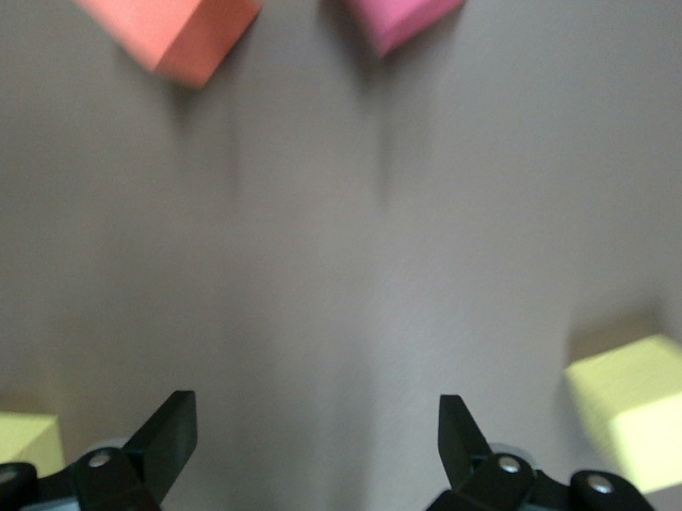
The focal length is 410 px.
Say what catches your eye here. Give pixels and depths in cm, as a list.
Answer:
- orange block [172,31]: 20.4 cm

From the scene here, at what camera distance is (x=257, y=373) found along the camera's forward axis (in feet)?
1.03

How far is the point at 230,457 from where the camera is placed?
336mm

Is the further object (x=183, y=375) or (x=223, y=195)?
(x=183, y=375)

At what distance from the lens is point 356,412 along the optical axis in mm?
317

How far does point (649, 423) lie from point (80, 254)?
0.39 metres

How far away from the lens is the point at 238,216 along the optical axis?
0.28 meters

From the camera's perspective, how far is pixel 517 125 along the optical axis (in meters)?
0.26

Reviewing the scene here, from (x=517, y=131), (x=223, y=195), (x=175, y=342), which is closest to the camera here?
(x=517, y=131)

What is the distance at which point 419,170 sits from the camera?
26.7cm

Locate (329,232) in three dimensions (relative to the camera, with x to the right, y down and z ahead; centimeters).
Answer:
(-1.0, -1.9, 28.2)

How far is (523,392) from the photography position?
303 millimetres

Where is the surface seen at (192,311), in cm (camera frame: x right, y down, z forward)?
(-11.2, 3.8, 30.4)

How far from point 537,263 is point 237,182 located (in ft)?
0.69

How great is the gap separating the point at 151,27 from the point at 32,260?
0.20m

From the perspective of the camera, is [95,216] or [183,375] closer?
[95,216]

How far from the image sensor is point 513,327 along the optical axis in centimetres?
29.1

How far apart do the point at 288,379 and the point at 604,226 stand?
0.805 ft
